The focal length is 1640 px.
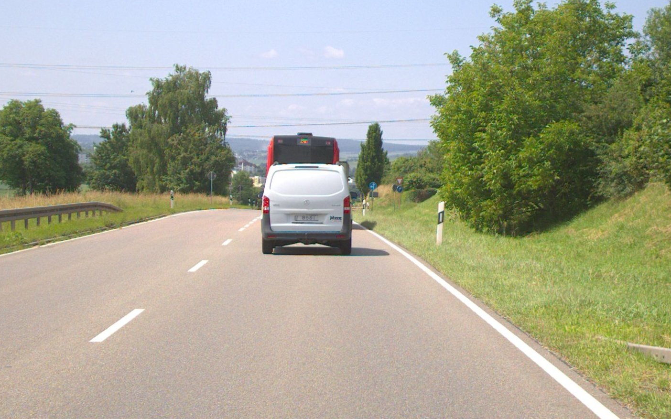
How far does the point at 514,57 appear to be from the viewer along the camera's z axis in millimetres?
50216

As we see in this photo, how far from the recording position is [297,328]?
16.5 meters

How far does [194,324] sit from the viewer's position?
1657cm

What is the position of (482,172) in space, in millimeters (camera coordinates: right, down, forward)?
(4530, -1135, 50421)

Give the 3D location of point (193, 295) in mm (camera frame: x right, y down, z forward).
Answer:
(-1806, 1085, 20847)

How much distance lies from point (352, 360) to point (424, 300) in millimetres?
6891

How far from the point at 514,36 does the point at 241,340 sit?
3571 centimetres

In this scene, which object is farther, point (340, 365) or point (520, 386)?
point (340, 365)

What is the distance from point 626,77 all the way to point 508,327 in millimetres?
35961

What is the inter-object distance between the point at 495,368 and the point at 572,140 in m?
35.9

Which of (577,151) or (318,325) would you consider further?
(577,151)

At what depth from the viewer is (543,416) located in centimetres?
1047

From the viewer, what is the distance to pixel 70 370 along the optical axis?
12827mm

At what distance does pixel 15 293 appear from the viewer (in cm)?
2137

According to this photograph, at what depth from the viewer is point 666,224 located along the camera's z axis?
37.1m

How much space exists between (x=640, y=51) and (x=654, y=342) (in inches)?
1534

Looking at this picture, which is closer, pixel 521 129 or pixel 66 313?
pixel 66 313

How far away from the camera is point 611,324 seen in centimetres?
1625

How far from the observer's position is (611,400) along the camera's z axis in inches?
445

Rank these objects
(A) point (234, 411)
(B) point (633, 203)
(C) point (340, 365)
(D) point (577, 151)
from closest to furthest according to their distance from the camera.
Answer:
(A) point (234, 411), (C) point (340, 365), (B) point (633, 203), (D) point (577, 151)

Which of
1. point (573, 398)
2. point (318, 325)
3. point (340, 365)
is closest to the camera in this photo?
point (573, 398)

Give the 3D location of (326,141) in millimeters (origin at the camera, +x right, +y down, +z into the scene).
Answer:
(-323, -2303, 55996)

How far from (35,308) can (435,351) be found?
6325mm
